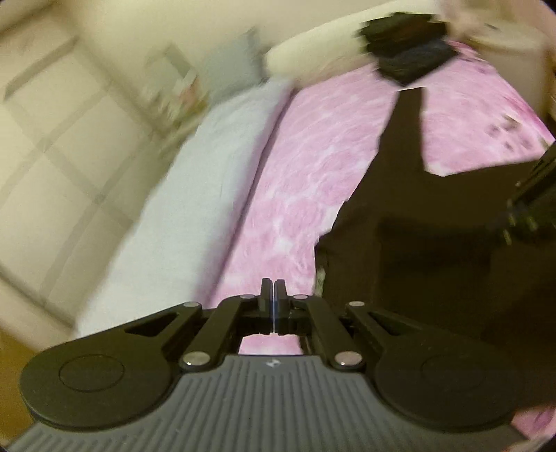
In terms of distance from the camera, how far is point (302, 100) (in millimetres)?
1165

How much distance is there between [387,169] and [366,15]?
1009 mm

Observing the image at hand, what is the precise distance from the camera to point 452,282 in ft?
1.061

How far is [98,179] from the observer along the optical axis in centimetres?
159.8

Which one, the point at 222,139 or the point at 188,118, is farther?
the point at 188,118

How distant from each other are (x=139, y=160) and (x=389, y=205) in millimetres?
2035

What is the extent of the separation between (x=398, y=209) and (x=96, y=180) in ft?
6.500

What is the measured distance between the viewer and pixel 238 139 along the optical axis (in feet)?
3.042

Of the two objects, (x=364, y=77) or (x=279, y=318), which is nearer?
(x=279, y=318)

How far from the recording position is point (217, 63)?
1.288m

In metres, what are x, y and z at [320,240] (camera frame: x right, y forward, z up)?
(0.094, 0.539, -0.035)

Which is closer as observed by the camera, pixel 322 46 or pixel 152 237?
pixel 152 237

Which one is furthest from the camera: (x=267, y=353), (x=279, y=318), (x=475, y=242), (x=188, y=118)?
(x=188, y=118)

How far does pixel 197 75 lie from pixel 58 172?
1.250 metres

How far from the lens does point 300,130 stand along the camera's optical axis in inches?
37.88

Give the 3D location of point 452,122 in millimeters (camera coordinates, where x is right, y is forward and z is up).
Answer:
(470, 525, 270)

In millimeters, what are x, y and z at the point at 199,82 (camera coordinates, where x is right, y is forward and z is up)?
(-553, 1600, 1021)

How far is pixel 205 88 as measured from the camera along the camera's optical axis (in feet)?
4.557

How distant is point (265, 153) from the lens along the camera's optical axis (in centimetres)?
100.3

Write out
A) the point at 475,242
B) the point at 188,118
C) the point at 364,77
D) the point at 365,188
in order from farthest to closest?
the point at 188,118, the point at 364,77, the point at 365,188, the point at 475,242

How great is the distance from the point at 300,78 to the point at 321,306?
1.431 metres

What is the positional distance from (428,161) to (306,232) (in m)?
0.342

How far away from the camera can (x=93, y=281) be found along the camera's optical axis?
147.1 centimetres
